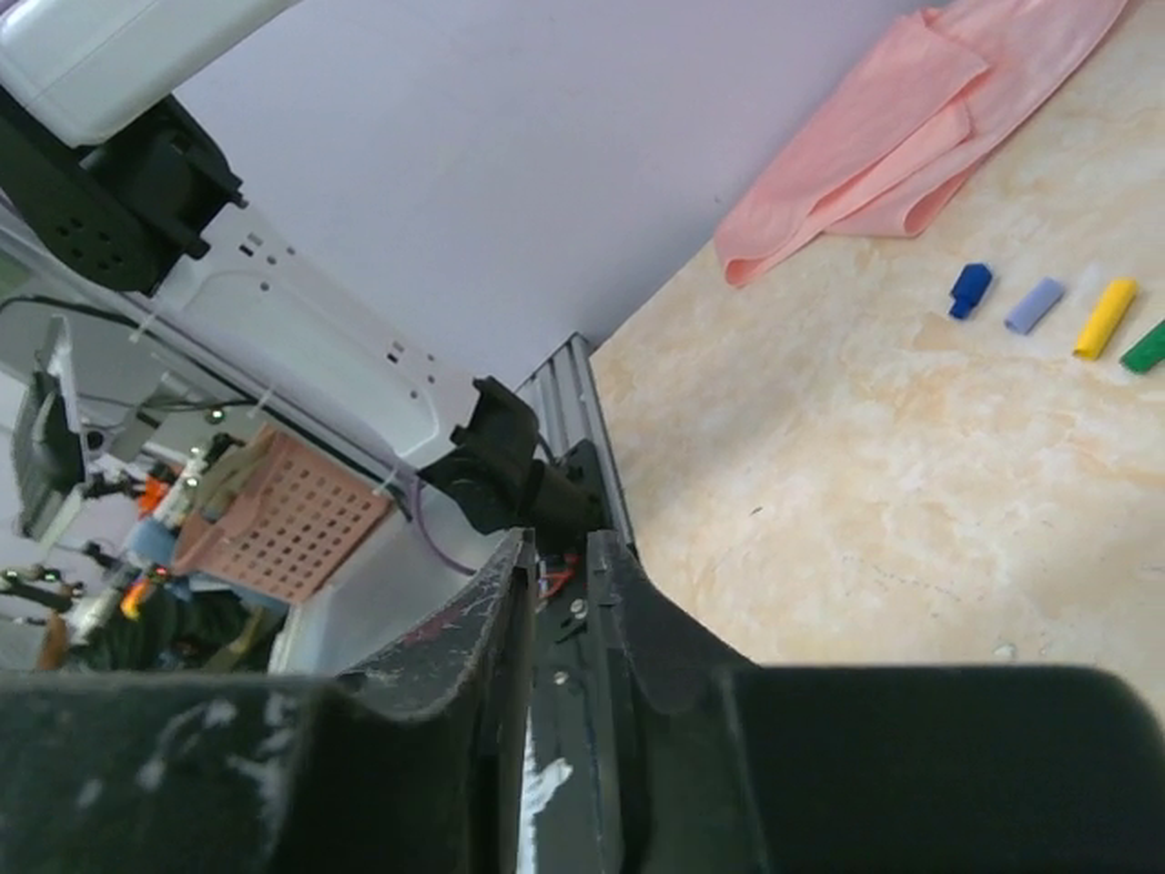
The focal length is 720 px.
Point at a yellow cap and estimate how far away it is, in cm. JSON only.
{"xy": [1118, 295], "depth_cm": 33.7}
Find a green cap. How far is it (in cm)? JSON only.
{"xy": [1147, 354], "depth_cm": 31.3}
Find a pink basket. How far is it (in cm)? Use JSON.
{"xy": [301, 514], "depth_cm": 90.9}
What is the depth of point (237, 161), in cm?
69.1
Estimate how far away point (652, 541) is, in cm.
51.5
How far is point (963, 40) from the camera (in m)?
0.568
